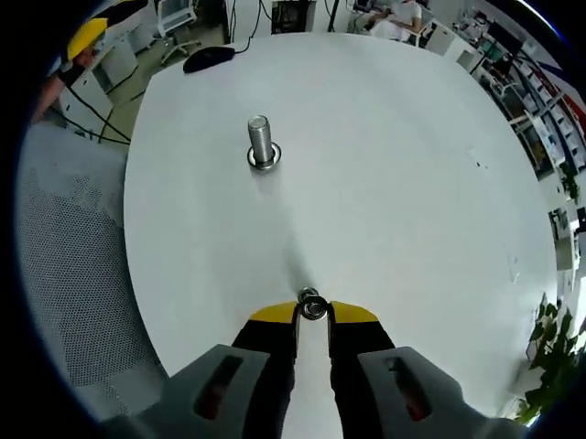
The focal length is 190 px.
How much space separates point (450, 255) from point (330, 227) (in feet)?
0.569

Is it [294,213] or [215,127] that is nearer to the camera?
[294,213]

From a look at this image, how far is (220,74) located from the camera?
25.5 centimetres

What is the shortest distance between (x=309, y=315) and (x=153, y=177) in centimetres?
25.0

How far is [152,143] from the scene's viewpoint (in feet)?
0.677

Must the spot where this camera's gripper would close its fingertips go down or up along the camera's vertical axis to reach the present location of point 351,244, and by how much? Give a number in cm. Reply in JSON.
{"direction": "up", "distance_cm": 2.8}

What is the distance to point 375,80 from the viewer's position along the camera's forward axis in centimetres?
28.6

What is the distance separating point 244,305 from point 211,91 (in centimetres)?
31.9

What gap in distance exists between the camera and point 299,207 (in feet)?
0.661

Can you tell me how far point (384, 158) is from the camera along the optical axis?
0.757 ft

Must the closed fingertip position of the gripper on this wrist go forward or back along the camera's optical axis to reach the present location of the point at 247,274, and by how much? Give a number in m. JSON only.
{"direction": "forward", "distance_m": 0.050}

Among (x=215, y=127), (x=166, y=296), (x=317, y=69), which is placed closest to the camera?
(x=166, y=296)

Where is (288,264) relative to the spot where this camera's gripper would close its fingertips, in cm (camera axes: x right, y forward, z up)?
(-3.0, 5.7, 1.0)

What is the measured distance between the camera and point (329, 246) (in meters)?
0.194

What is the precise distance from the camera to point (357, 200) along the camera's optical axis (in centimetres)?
21.0

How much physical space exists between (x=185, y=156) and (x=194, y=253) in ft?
0.415

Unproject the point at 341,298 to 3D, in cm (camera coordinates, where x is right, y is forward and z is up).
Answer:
(3.3, 18.0, -8.1)

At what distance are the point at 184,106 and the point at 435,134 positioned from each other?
427 millimetres

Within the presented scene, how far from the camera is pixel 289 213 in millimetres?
198

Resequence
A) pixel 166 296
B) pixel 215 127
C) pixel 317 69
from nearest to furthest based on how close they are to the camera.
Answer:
pixel 166 296 < pixel 215 127 < pixel 317 69

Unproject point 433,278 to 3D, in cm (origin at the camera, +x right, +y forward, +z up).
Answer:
(15.5, 19.5, -7.5)

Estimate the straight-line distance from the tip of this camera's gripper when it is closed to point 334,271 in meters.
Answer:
0.062

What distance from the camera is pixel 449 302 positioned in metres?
0.188

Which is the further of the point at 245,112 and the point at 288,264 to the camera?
the point at 245,112

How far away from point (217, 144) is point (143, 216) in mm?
135

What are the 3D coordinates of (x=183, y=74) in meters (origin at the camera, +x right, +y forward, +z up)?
(-0.262, 0.256, 0.302)
